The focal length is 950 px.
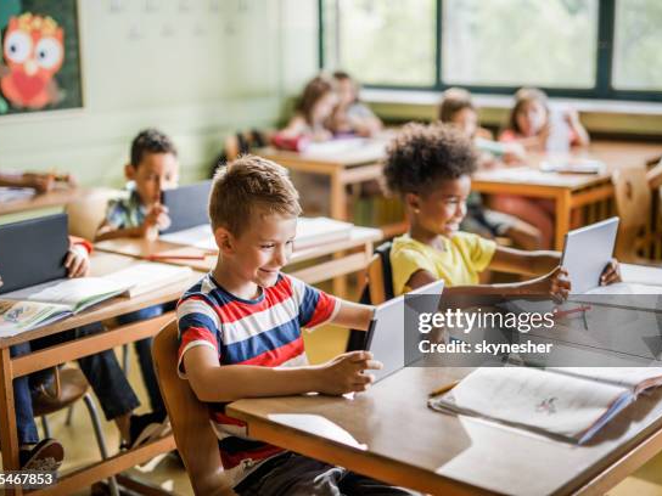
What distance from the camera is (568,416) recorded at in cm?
144

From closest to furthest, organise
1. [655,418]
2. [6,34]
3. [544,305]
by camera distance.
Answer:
[655,418] → [544,305] → [6,34]

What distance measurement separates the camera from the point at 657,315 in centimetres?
205

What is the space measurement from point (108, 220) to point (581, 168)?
6.51ft

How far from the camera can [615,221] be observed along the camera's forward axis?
2.17 meters

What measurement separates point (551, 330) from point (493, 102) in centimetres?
341

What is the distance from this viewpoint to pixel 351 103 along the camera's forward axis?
5.28m

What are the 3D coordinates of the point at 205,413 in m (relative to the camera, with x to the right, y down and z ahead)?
(-0.23, 0.30, 1.72)

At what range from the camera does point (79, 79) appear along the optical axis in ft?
15.0

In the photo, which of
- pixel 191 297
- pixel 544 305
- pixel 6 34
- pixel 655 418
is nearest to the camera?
pixel 655 418

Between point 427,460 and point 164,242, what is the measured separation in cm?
170

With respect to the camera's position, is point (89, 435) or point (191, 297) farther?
point (89, 435)

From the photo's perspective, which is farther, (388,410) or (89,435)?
(89,435)

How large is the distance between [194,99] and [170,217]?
2.31 meters

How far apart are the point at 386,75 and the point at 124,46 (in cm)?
170

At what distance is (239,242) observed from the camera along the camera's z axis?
5.85ft

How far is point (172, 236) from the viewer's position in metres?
2.92

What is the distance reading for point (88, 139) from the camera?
4.64m

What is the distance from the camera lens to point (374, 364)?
1.57 m

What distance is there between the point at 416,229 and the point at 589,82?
295cm

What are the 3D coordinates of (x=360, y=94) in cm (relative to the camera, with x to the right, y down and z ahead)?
(18, -92, 566)

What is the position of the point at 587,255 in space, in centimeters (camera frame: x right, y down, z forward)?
(58, 2, 213)

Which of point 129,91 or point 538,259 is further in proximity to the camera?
point 129,91
